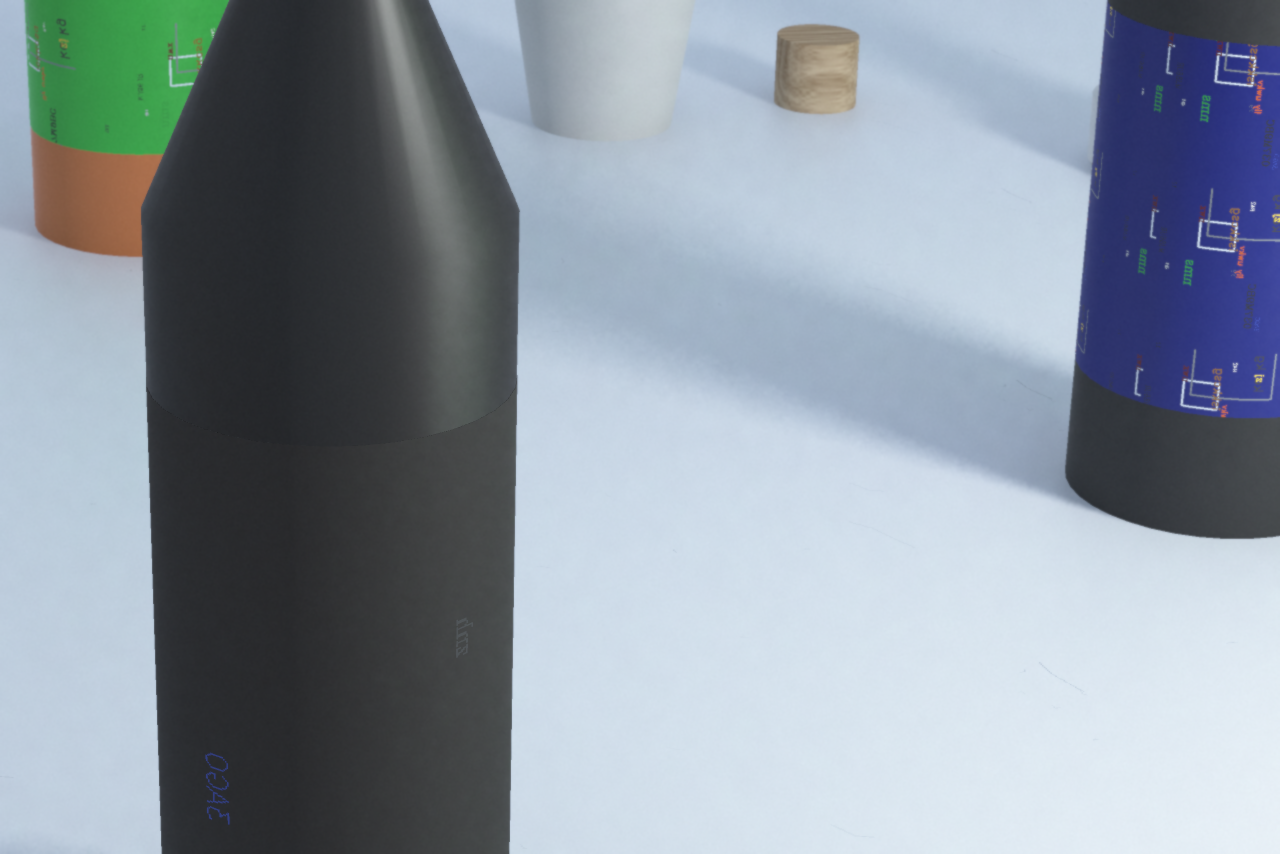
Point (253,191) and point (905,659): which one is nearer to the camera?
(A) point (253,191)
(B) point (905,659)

A

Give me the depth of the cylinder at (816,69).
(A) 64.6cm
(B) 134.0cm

B

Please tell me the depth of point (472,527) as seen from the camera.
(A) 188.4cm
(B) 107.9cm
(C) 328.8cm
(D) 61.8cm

D

